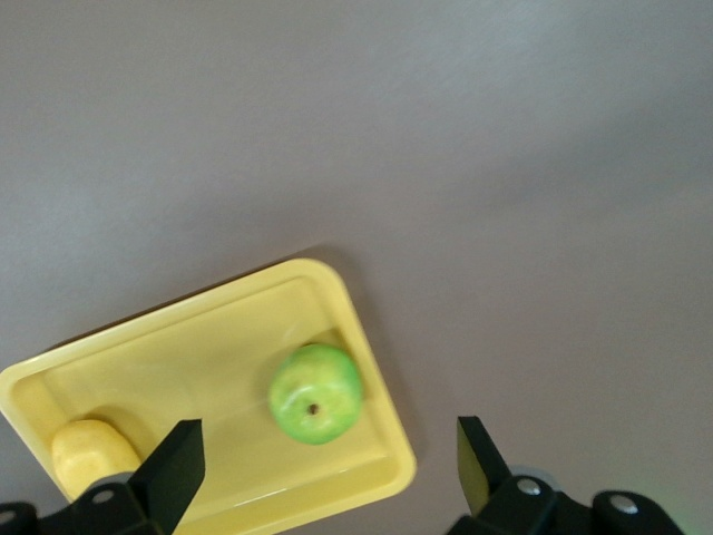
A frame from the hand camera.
Operator: Starting at the potato at (x=89, y=453) in the picture, which direction, right or left, leads horizontally to the apple at (x=315, y=392)?
Robot: right
Operator: If I poke the right side of the apple at (x=315, y=392), as seen in the image, does it move closer to the potato at (x=89, y=453)?
Robot: yes
